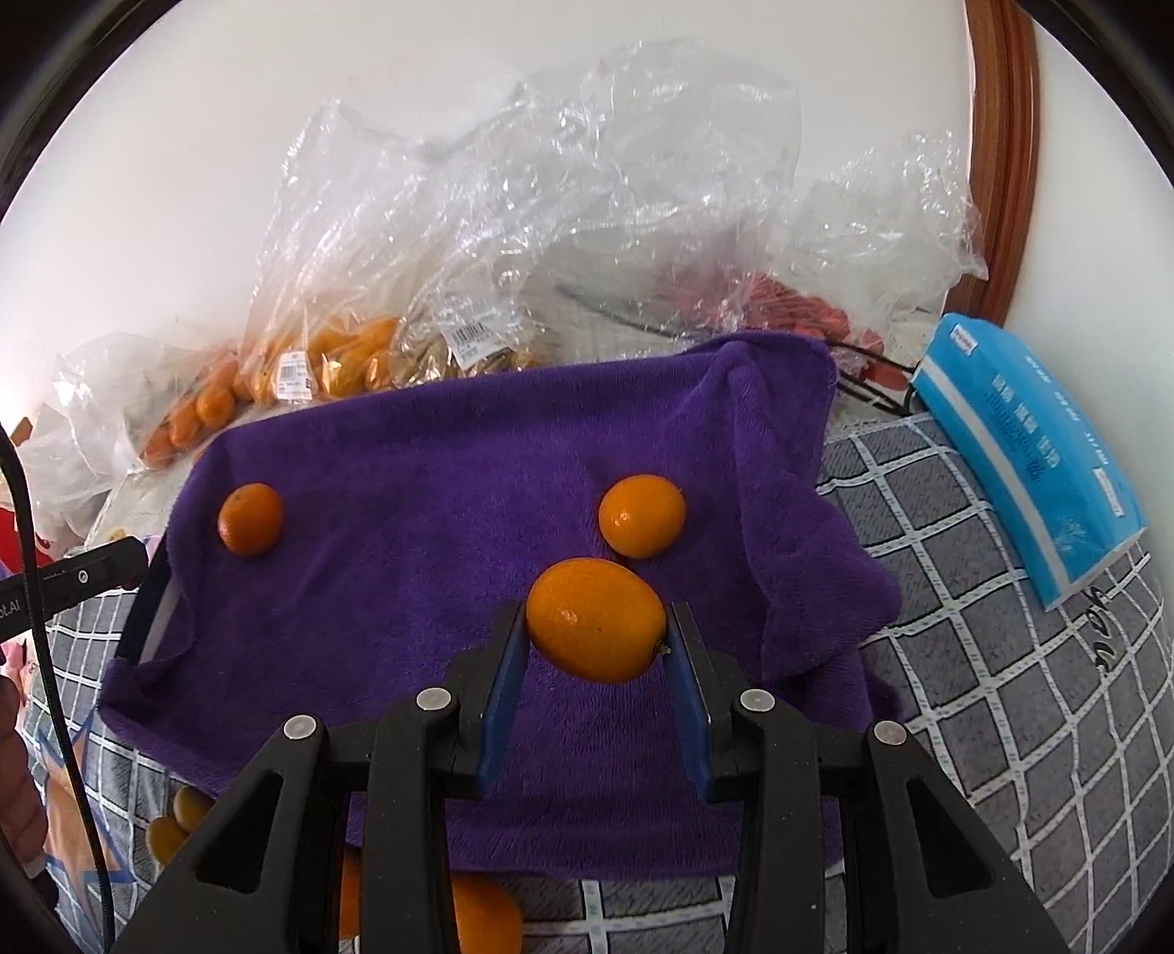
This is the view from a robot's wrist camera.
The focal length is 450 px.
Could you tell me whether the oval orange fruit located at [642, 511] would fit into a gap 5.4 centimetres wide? yep
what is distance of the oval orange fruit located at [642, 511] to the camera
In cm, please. approx. 16.5 centimetres
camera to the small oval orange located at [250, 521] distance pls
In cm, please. approx. 18.2 centimetres
